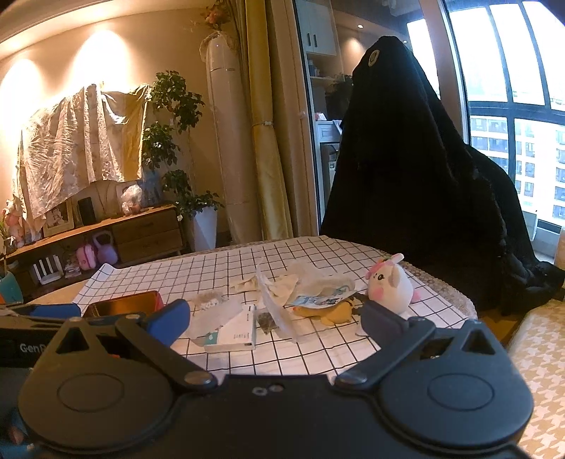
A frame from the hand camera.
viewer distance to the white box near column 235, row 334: 41.7 cm
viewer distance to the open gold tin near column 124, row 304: 49.0 cm
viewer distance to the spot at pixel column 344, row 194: 93.1 cm
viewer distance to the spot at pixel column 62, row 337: 6.2 cm
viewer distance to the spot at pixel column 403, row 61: 64.6 cm
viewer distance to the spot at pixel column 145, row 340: 7.1 cm
